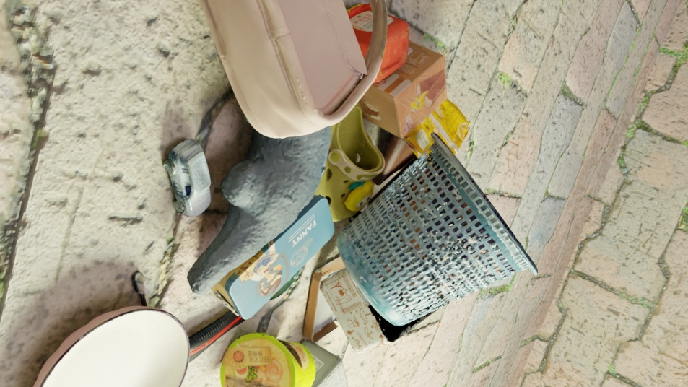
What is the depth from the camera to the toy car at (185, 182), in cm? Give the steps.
Edge pixels: (181, 141), (198, 216)
True size across the view ≈ 8.0 cm
Apparent size = √((198 − 181)² + (216 − 141)²) = 77 px
Focal length ≈ 660 px
Distance from the camera = focal length × true size ÷ apparent size = 660 × 8.0 ÷ 77 = 68.6 cm
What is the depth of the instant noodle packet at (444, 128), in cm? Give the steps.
Edge pixels: (416, 156), (463, 114)
True size across the view ≈ 9.2 cm
Apparent size = √((463 − 416)² + (156 − 114)²) = 63 px
Distance from the camera = focal length × true size ÷ apparent size = 660 × 9.2 ÷ 63 = 96.4 cm
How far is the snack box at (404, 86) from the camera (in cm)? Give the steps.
Edge pixels: (442, 55), (378, 127)
True size across the view ≈ 12.8 cm
Apparent size = √((442 − 378)² + (127 − 55)²) = 96 px
Distance from the camera = focal length × true size ÷ apparent size = 660 × 12.8 ÷ 96 = 88.0 cm
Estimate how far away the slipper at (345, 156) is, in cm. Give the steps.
Edge pixels: (361, 109), (332, 220)
True size across the view ≈ 15.5 cm
Apparent size = √((361 − 332)² + (220 − 109)²) = 115 px
Distance from the camera = focal length × true size ÷ apparent size = 660 × 15.5 ÷ 115 = 89.0 cm
